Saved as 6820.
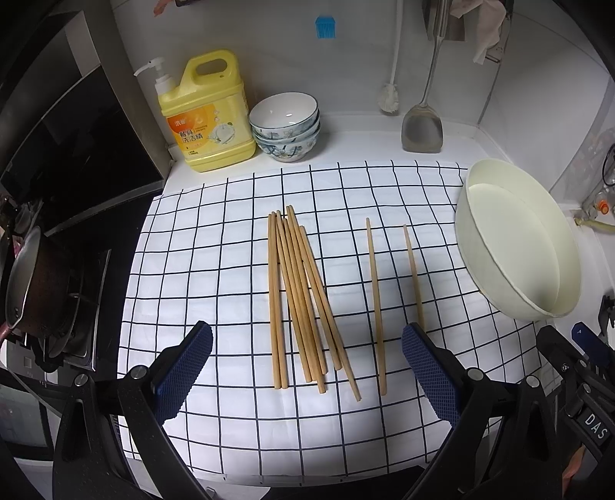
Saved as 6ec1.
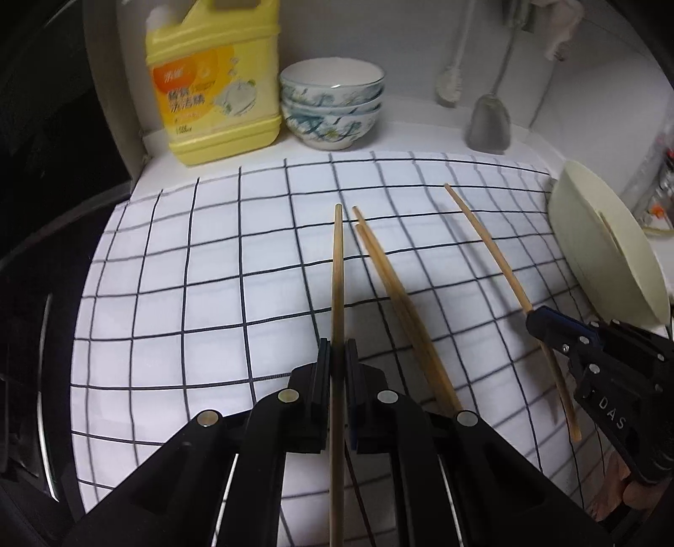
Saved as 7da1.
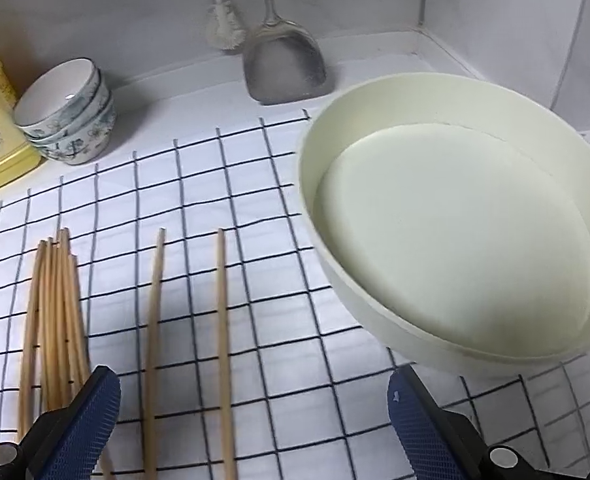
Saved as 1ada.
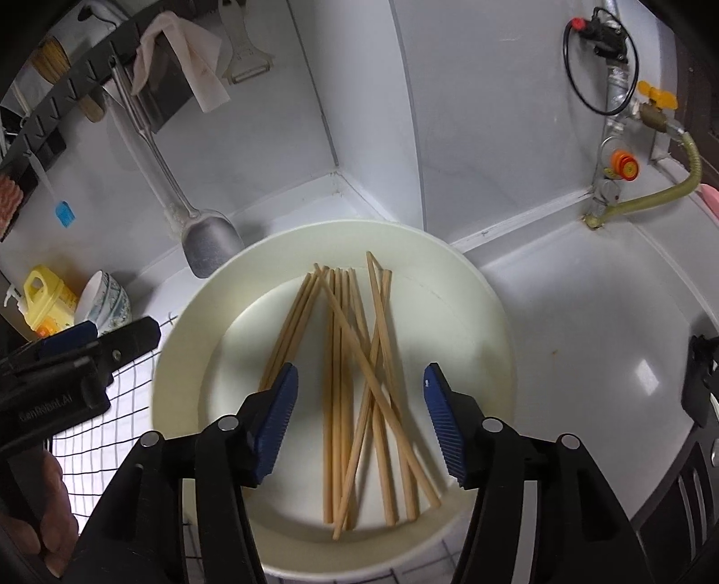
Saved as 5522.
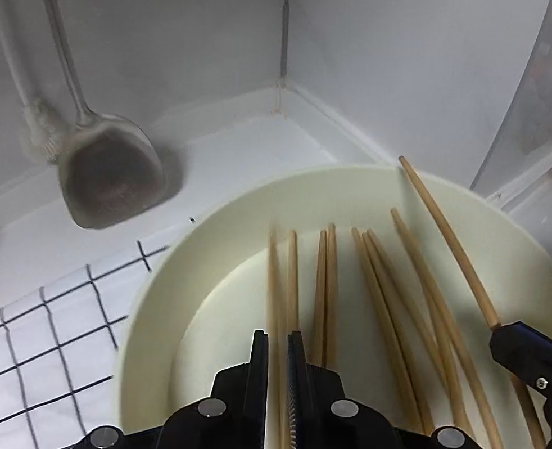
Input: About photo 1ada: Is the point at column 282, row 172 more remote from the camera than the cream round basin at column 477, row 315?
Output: Yes
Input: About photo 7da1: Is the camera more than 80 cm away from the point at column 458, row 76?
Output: No
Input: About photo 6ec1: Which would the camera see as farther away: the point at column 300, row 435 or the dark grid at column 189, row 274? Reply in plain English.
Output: Looks like the dark grid at column 189, row 274.
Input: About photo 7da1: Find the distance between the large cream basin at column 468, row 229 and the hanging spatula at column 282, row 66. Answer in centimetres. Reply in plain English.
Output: My estimate is 26.6 cm.
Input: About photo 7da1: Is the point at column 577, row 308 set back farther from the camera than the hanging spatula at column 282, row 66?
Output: No
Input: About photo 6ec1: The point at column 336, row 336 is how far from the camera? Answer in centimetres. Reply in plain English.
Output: Estimated at 13.1 cm.
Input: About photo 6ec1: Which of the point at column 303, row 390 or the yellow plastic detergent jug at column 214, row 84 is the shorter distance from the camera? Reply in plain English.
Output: The point at column 303, row 390 is nearer.
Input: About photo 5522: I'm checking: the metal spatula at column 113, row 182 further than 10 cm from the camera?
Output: Yes
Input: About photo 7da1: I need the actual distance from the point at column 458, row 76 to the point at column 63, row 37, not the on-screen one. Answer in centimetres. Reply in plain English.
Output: Approximately 45.1 cm.
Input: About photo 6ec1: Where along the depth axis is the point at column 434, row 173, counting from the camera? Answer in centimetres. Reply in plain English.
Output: About 25.9 cm from the camera.
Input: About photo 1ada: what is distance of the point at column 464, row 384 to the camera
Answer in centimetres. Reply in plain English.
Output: It's roughly 19.3 cm from the lens.
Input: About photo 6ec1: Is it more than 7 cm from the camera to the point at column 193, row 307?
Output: Yes
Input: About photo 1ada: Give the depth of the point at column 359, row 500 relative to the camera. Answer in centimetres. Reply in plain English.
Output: Its depth is about 15.5 cm.
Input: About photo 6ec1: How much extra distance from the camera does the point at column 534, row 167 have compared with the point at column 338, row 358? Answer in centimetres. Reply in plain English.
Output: 18.0 cm.
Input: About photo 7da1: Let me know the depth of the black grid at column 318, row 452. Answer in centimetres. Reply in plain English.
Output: Somewhere near 23.8 cm.
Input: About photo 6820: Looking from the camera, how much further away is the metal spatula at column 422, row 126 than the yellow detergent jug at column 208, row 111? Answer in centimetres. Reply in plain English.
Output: Just about 6.1 cm.
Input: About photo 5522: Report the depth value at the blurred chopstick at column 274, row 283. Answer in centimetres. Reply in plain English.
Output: The depth is 23.5 cm.
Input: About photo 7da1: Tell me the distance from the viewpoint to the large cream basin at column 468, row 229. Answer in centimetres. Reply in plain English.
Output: Roughly 31.2 cm.
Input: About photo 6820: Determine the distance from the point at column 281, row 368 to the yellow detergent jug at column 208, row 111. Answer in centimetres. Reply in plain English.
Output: 37.5 cm or so.
